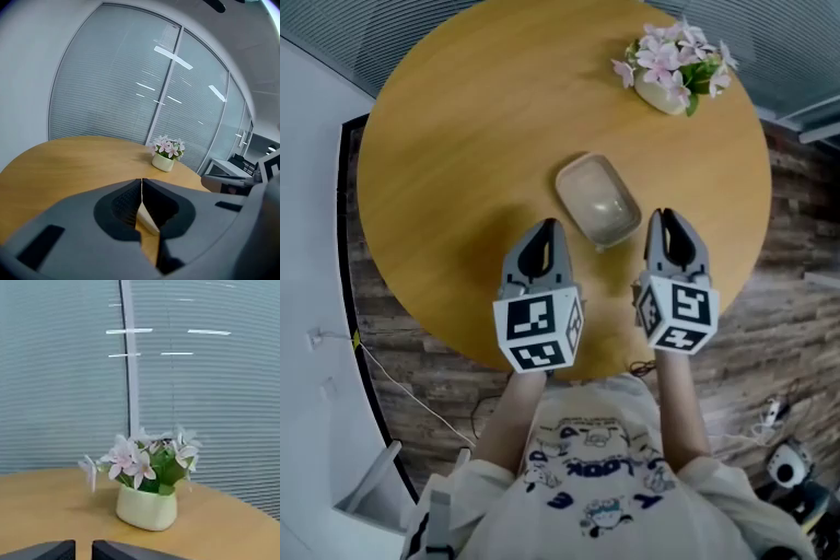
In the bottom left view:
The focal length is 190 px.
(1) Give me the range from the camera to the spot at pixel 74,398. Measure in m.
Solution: Around 0.719 metres.
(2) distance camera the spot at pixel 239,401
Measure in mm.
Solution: Around 815 millimetres.
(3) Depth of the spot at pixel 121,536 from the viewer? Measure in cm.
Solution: Around 31.5 centimetres.
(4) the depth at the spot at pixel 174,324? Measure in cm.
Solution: Around 75.0 centimetres.
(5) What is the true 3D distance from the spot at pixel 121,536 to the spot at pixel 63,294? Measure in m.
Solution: Around 0.844 metres.
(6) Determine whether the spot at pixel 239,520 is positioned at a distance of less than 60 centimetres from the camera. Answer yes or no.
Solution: Yes.
